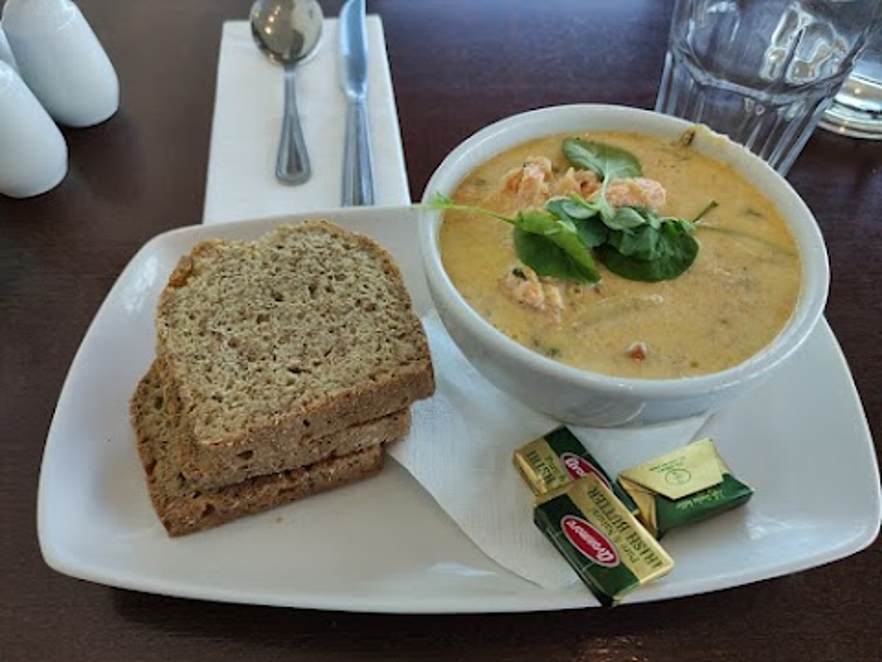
Say the depth of the slice of brown bread at (285, 346). Give it in centimetres.
=> 52.5
real length of the yellow butter packet at (682, 488) in centimetres?
=> 4.6
Please work out how wide the yellow butter packet at (682, 488) is. Give it in centimetres.
=> 2.8
How wide does the hand have to open to take the slice of brown bread at (285, 346) in centimetres?
=> 10.4
